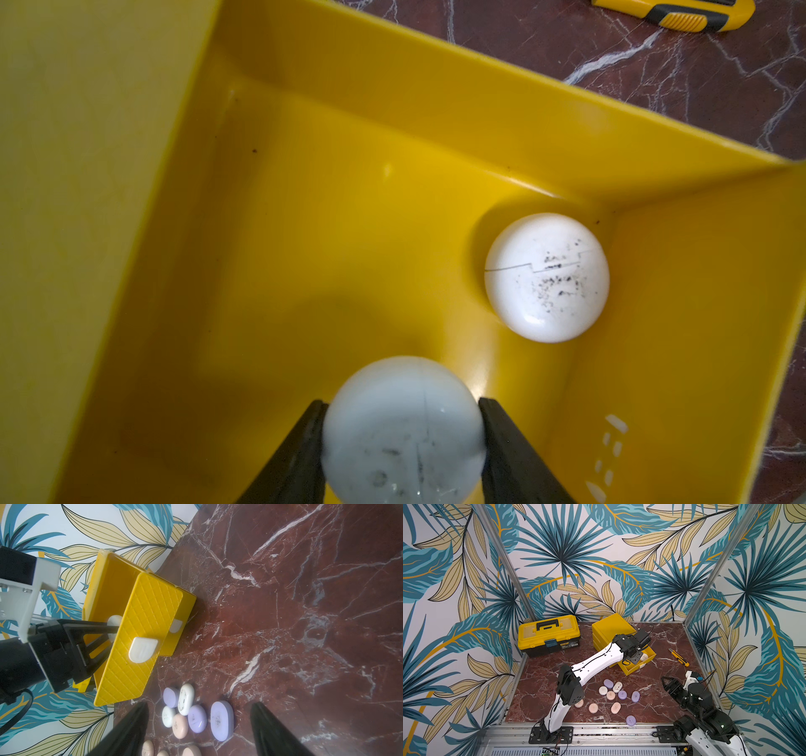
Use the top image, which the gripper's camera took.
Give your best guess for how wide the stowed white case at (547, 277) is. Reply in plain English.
I'd put it at 1.8 inches.
